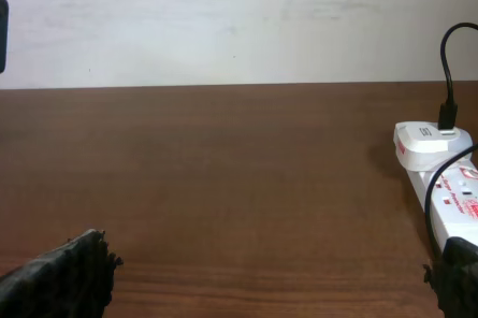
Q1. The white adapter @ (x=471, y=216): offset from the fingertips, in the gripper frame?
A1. 165 mm right; 124 mm down; 166 mm forward

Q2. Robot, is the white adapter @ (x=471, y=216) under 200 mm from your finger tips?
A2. No

